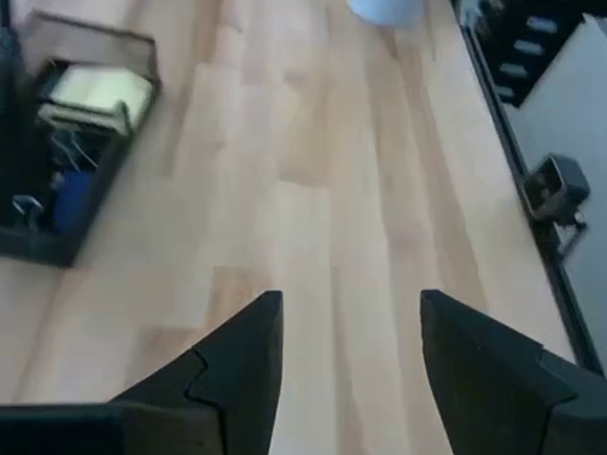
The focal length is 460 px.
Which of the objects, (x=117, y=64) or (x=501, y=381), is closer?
(x=501, y=381)

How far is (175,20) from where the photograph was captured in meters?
0.51

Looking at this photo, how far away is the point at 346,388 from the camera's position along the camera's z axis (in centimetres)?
32.4

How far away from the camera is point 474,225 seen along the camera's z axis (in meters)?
0.44

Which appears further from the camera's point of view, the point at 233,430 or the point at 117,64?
the point at 117,64

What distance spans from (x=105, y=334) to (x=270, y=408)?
0.26 m

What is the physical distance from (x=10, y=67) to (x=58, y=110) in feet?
0.20

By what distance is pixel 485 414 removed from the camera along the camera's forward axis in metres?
0.07

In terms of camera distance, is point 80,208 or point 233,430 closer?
point 233,430

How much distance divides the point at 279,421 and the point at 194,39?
0.40 m

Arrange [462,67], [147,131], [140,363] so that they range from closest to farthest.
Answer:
[140,363]
[147,131]
[462,67]

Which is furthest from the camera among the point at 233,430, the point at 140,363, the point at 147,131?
the point at 147,131

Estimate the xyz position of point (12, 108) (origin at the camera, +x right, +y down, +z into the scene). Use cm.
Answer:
(-20.3, -8.3, 32.1)

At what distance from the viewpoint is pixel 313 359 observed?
33.1 centimetres

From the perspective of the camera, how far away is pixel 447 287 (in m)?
0.39

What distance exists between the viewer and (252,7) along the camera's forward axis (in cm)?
57.4

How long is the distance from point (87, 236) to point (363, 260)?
0.22 m

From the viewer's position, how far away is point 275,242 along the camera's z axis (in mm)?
374

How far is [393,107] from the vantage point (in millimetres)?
519

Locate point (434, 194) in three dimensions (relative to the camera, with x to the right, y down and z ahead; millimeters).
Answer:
(129, -33, 452)

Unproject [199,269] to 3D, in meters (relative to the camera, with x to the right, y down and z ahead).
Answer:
(-0.078, 0.032, 0.349)

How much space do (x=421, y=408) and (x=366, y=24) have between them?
19.48 inches

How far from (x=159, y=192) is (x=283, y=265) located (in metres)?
0.12
